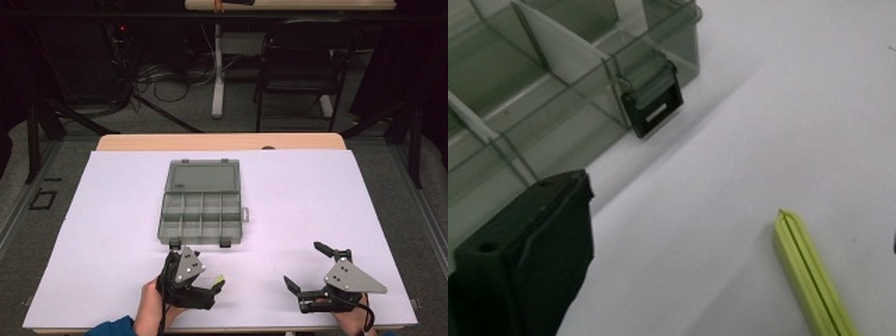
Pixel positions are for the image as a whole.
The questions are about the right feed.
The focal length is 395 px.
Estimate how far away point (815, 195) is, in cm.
16.0
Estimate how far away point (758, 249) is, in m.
0.149
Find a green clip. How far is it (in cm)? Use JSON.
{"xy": [826, 311], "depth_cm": 12.4}
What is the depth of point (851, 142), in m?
0.173
